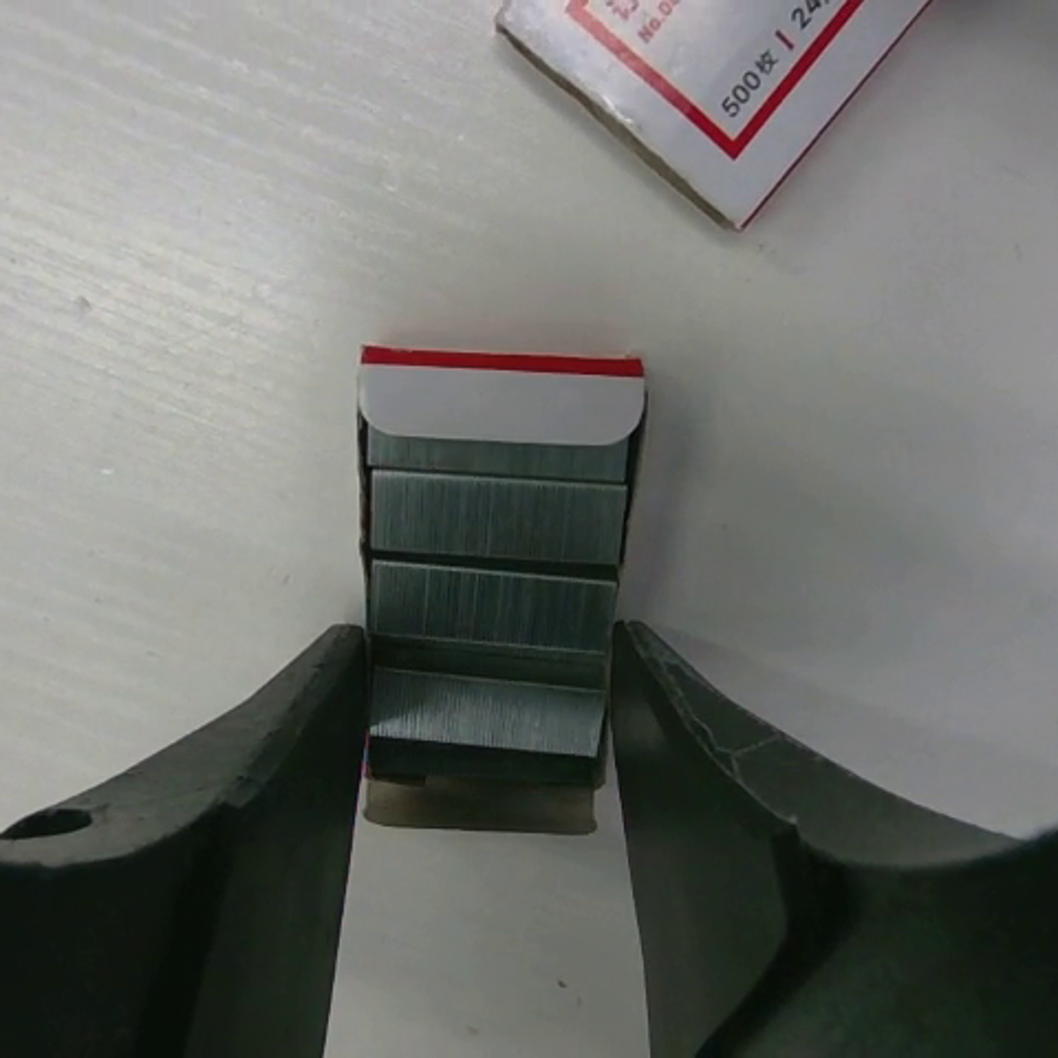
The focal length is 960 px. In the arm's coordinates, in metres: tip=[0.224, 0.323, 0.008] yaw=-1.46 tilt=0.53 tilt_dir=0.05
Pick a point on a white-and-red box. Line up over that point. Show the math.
White-and-red box: at (717, 78)
Going straight down, the gripper lands at: (485, 639)
Error right in the image ≈ 0.028 m
Error up in the image ≈ 0.079 m
Image right, in the arm's axes = (cos(yaw), sin(yaw)) = (cos(-1.46), sin(-1.46)) = (0.111, -0.994)
Image up, in the arm's axes = (-sin(yaw), cos(yaw)) = (0.994, 0.111)
Move = error right × image right + error up × image up = 0.028 × (0.111, -0.994) + 0.079 × (0.994, 0.111) = (0.082, -0.019) m
Goal = tip + move = (0.224, 0.323) + (0.082, -0.019) = (0.306, 0.304) m
Distance to move = √(0.082² + (-0.019)²) = 0.084 m
Lined up to begin with (within 0.02 m)? 0.084 ≥ 0.02, so no
